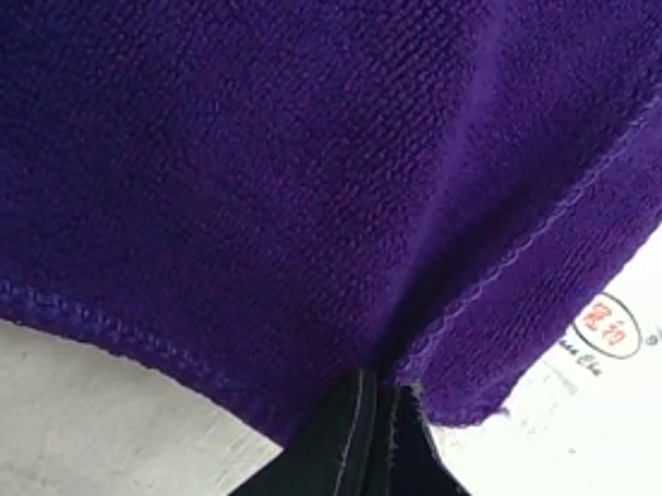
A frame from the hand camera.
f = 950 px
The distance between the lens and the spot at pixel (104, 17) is 12.5 centimetres.
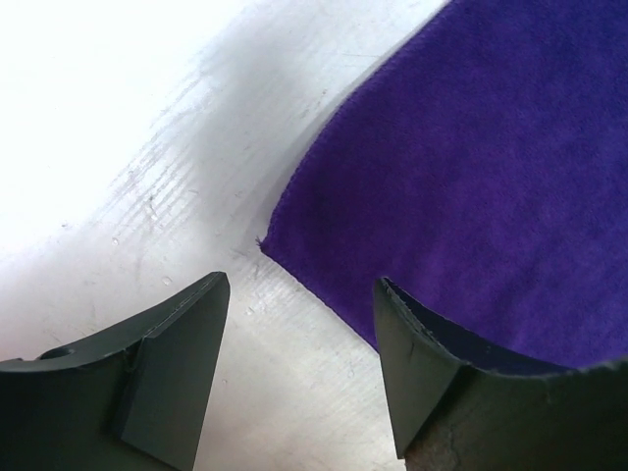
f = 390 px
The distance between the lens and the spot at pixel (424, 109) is 17.0 centimetres.
